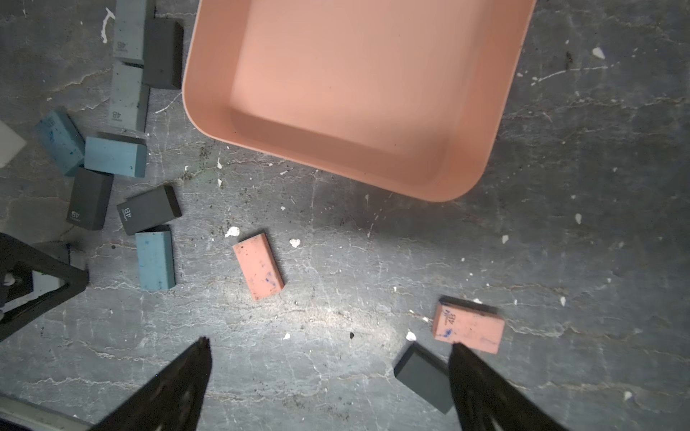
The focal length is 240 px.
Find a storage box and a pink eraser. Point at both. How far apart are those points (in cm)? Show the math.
Storage box: at (208, 93), depth ~ 16.4 cm
Pink eraser: at (257, 271), depth ~ 18.6 cm
Difference in the image plane ~ 12.0 cm
Depth difference = 18.6 - 16.4 = 2.2 cm
Total distance = sqrt(difference in the image plane**2 + depth difference**2) = sqrt(12.0**2 + 2.2**2) = 12.2 cm
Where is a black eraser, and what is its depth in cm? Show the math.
Position in the image: (421, 377)
Edges: (416, 394), (441, 360)
Size in the image = sqrt((441 - 416)**2 + (394 - 360)**2) = 42 px
Actual size ~ 3.1 cm
Depth = focal length * actual size / size in the image = 240 * 3.1 / 42 = 17.7 cm
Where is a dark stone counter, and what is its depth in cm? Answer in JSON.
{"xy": [559, 231], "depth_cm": 17.6}
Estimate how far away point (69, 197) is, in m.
0.206
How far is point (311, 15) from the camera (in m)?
0.178
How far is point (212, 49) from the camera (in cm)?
15.6
